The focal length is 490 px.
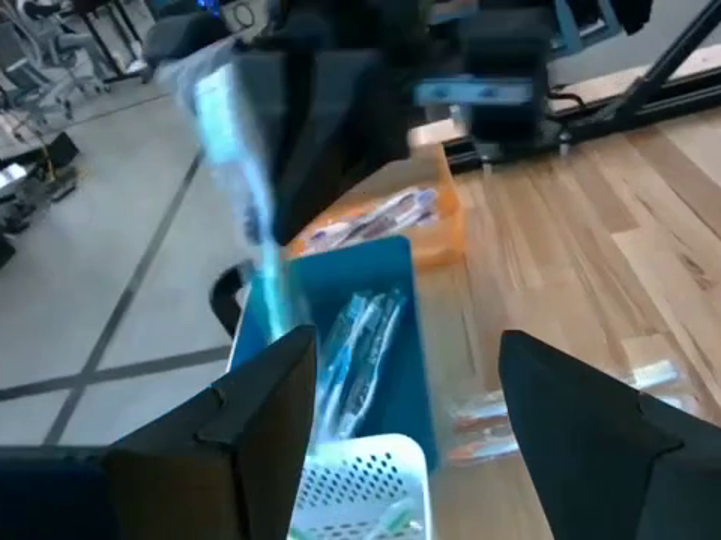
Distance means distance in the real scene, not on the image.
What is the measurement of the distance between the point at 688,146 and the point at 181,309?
1997 millimetres

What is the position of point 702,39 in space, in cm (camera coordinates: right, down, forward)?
(42.5, -28.7, 59.5)

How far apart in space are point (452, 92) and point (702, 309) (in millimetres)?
374

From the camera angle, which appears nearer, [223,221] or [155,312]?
[155,312]

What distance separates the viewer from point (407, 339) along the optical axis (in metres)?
0.507

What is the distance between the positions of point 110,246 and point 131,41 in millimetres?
3582

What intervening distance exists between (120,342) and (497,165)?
193.2cm

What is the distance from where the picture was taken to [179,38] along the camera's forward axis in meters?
0.215

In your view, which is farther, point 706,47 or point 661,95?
point 706,47

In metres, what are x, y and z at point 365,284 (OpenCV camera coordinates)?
(0.006, 0.016, 0.564)

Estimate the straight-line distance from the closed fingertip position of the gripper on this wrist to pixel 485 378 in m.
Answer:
0.363

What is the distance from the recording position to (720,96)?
2.108ft

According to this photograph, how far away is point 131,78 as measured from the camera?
18.167 feet

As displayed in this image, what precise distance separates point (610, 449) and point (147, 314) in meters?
2.377

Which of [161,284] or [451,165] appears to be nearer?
[451,165]

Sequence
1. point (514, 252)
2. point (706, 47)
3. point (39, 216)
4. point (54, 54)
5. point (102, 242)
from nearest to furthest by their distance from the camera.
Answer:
1. point (514, 252)
2. point (706, 47)
3. point (102, 242)
4. point (39, 216)
5. point (54, 54)

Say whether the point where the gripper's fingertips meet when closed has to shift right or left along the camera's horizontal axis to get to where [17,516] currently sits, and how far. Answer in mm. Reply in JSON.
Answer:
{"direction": "left", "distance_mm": 37}

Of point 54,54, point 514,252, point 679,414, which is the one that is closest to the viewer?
point 679,414

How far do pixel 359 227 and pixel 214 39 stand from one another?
436mm

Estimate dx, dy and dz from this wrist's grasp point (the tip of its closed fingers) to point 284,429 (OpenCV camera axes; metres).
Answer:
(-0.024, 0.006, -0.030)

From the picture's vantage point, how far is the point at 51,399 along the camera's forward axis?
1961mm

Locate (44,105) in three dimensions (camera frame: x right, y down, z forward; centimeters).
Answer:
(-311.2, -162.0, 479.4)

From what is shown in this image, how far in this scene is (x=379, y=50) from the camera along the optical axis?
0.185 m

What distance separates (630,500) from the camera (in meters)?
0.062

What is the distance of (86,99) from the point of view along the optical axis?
17.420 feet

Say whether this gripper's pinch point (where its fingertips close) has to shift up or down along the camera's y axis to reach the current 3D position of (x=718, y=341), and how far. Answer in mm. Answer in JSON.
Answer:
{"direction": "down", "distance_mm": 40}

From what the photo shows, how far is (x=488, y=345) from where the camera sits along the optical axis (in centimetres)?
47.4
